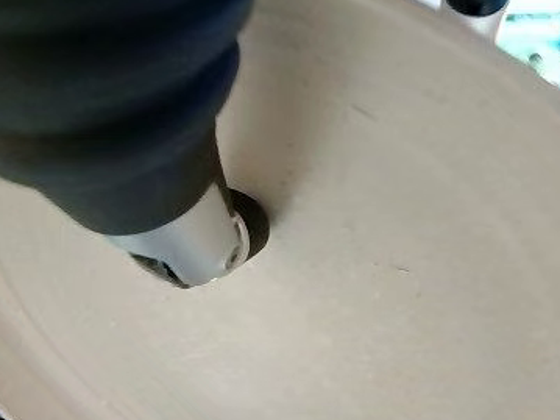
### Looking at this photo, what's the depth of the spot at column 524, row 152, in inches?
2.9 inches

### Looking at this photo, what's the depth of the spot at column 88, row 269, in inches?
6.2 inches

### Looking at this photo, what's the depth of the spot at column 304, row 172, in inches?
4.4 inches

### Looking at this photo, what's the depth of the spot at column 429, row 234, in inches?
4.1 inches

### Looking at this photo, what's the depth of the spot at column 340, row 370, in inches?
5.8 inches

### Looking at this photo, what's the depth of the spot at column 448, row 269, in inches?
4.3 inches

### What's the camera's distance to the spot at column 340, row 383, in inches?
5.9 inches

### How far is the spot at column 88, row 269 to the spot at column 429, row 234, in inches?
4.2 inches

